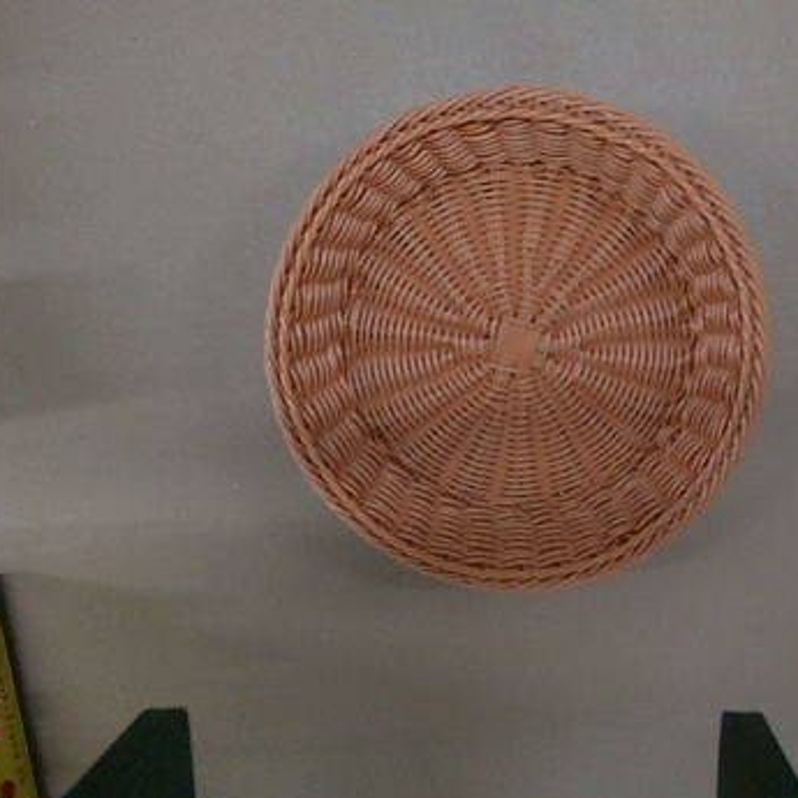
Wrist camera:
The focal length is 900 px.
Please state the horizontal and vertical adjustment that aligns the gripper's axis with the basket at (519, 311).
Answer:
It's 0.01 m right and 0.06 m up in the gripper's frame.
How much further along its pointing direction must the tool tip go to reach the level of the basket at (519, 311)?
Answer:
Around 0.41 m forward.
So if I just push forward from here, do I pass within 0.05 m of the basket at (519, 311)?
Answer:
No
